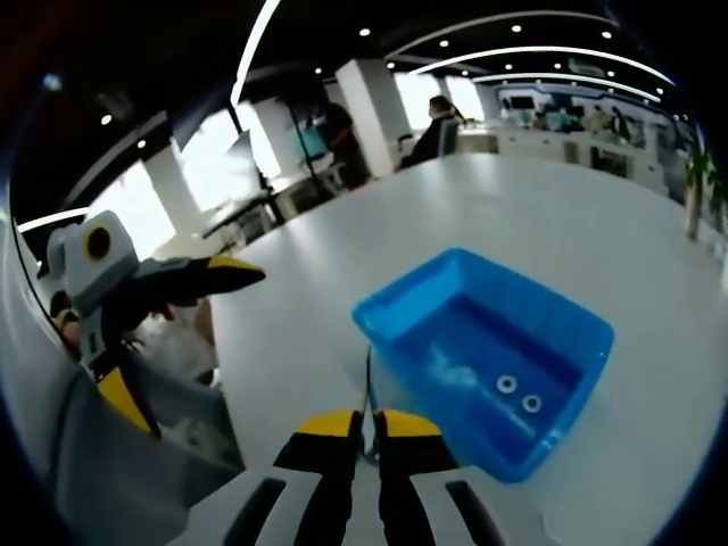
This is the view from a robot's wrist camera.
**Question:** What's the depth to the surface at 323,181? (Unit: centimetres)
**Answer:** 224.8 centimetres.

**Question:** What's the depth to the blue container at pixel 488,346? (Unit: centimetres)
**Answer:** 18.5 centimetres.

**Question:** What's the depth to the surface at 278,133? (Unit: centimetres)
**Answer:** 325.7 centimetres.

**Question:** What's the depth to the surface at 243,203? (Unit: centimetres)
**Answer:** 76.9 centimetres.

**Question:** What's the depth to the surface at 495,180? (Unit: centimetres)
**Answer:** 54.3 centimetres.

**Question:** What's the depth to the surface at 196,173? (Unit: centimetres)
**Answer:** 280.3 centimetres.

